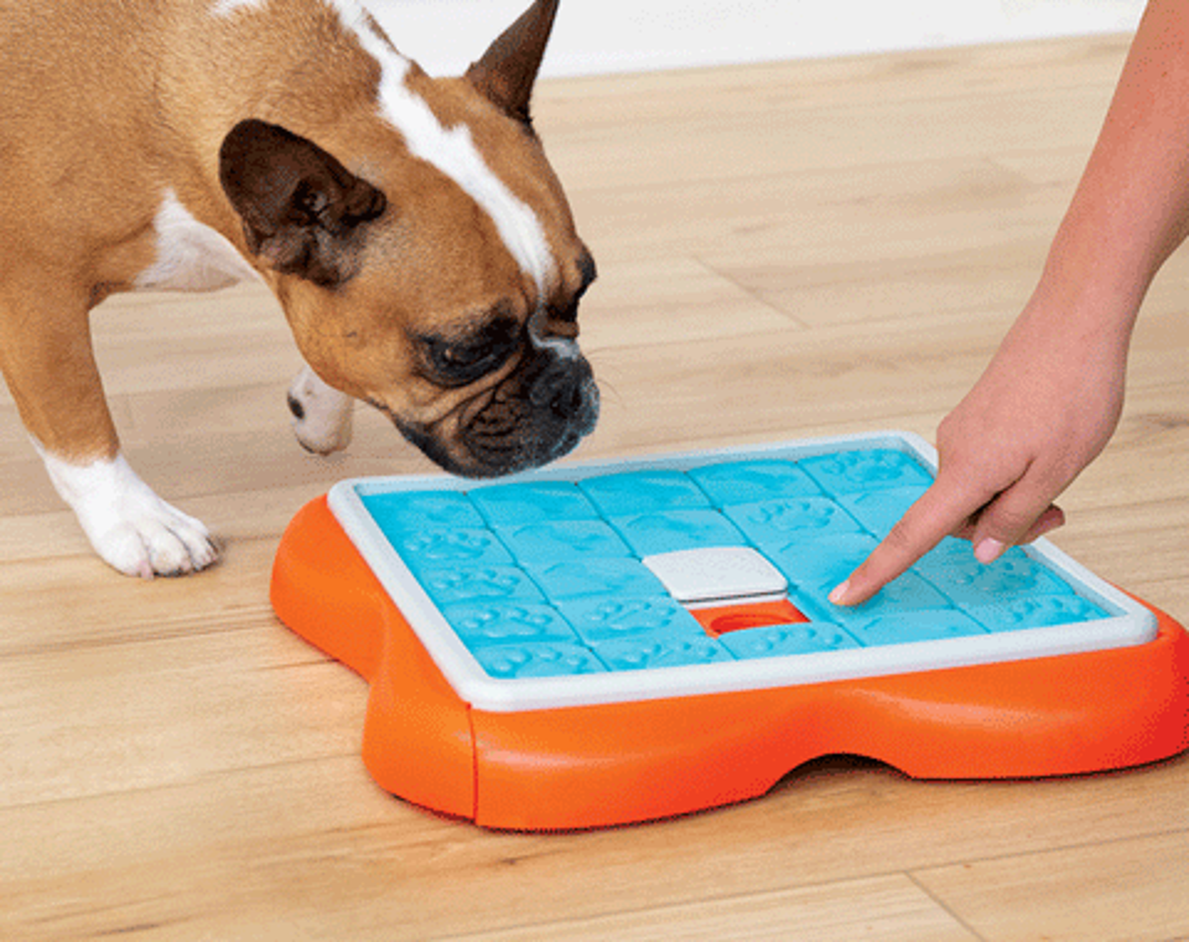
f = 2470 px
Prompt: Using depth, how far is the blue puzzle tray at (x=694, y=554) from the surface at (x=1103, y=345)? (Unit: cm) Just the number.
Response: 19.4

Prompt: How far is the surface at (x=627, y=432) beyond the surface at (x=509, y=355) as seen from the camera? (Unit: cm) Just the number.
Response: 21.7

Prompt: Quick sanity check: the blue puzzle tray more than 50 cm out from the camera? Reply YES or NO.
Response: YES

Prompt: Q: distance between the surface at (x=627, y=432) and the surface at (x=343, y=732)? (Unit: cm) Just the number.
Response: 31.3

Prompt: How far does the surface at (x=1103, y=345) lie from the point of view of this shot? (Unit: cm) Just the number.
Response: 83.4

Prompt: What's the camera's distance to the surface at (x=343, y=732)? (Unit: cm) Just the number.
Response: 91.3

